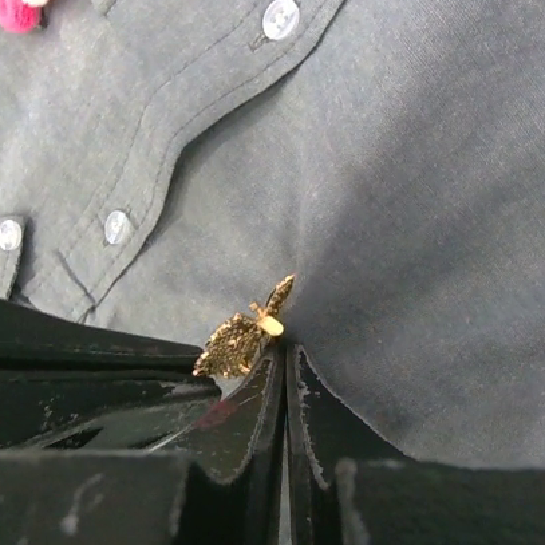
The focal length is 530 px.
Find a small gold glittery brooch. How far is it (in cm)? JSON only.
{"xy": [235, 346], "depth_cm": 13.6}
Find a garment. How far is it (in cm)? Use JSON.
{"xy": [476, 151], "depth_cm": 12.7}
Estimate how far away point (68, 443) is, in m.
0.102
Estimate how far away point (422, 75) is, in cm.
13.2
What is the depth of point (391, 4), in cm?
13.5
